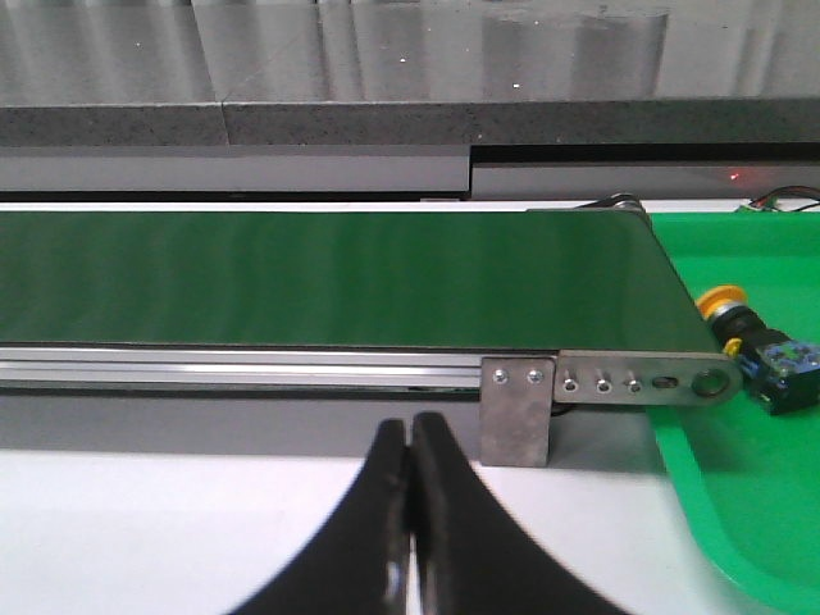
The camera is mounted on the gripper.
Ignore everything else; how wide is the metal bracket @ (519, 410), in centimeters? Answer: 3.4 cm, roughly.
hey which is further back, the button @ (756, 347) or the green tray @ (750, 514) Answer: The button, by depth.
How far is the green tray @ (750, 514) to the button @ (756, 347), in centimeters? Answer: Straight line: 9.7 cm.
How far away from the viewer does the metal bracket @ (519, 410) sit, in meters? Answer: The depth is 0.303 m.
